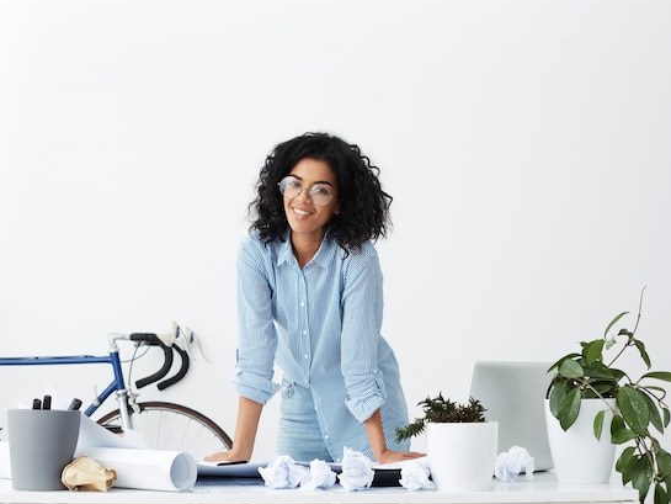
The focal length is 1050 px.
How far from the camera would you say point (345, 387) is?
2155 millimetres

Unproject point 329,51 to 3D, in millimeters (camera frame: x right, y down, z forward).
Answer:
(-23, -736, 3841)

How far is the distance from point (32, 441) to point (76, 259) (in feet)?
8.44

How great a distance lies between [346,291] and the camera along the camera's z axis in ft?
6.66

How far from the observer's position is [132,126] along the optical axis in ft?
12.7

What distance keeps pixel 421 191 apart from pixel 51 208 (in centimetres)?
136

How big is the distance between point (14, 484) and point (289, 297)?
0.85m

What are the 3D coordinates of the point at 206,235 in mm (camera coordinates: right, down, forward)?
(-470, -58, 3810)

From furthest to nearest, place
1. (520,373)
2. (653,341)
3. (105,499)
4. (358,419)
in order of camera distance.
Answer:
(653,341), (358,419), (520,373), (105,499)

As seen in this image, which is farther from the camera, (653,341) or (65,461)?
(653,341)

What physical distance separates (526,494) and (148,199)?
2.74m

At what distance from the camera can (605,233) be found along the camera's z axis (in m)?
3.76

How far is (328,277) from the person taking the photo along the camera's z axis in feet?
6.79

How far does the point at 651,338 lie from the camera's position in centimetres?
375

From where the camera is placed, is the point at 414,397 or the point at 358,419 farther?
the point at 414,397

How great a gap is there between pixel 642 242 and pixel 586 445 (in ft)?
8.15

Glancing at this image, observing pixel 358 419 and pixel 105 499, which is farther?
pixel 358 419

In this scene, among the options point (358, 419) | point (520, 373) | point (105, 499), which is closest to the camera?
point (105, 499)

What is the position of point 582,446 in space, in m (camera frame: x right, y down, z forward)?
(0.33, 0.26, 1.42)

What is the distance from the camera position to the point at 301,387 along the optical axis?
2.21 m

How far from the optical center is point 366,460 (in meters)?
1.37

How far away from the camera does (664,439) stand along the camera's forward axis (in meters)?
3.76

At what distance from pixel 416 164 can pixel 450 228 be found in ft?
0.86
